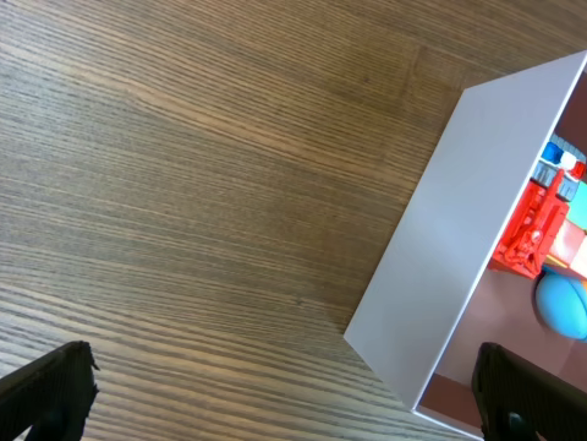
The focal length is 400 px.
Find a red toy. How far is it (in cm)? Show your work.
Pixel: (520, 255)
Edges: (512, 271), (560, 169)
Size in pixels = √((560 − 512)² + (271 − 169)²) = 113 px
Physical size ≈ 5.9 cm
Depth = focal length × physical size / size in pixels = 400 × 5.9 / 113 = 20.9 cm
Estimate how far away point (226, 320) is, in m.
0.255
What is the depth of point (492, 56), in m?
0.273
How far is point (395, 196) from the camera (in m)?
0.269
